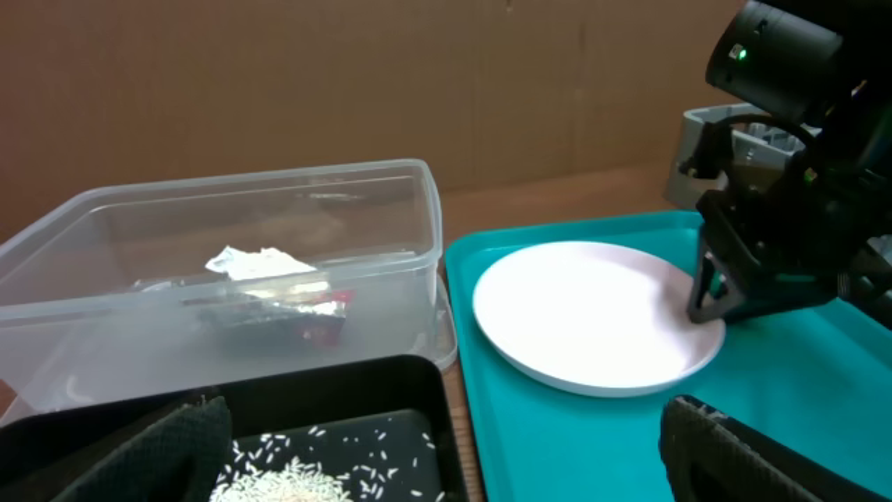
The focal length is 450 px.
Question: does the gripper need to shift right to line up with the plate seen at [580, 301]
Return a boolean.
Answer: true

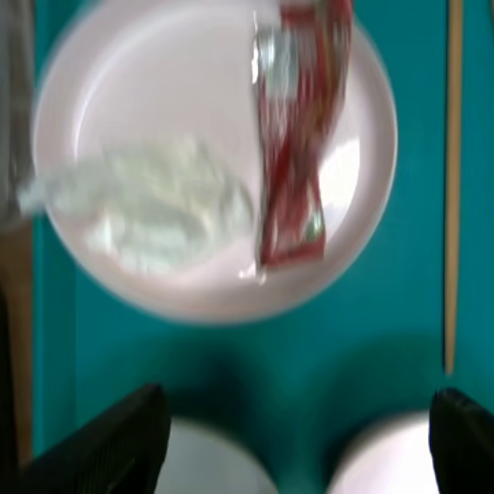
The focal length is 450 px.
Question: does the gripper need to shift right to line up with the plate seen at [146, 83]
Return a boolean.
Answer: false

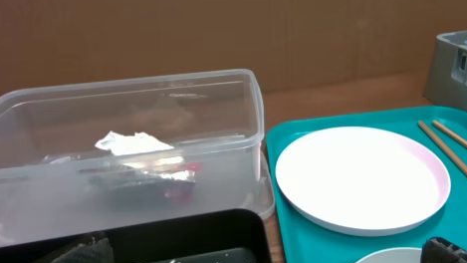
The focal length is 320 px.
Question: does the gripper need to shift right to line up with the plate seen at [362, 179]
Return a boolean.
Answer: true

